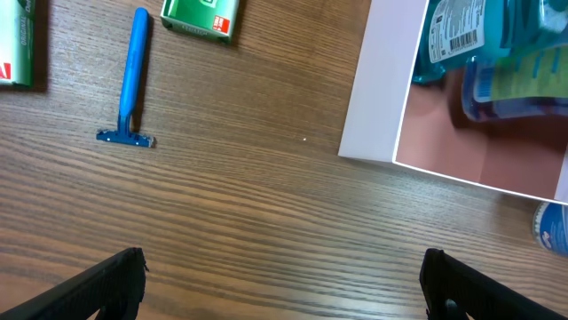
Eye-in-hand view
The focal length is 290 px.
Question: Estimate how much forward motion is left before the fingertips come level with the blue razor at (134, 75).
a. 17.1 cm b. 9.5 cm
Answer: a

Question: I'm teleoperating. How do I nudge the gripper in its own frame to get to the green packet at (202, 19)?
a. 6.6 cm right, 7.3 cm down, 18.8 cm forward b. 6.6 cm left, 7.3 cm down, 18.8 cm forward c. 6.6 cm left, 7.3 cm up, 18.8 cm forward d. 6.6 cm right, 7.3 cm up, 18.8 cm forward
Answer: c

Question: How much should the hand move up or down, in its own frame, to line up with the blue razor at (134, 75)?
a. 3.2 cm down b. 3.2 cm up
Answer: b

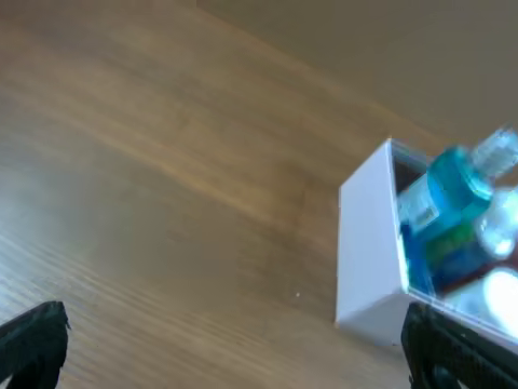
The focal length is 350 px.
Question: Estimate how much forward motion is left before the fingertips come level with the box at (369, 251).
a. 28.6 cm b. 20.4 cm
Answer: b

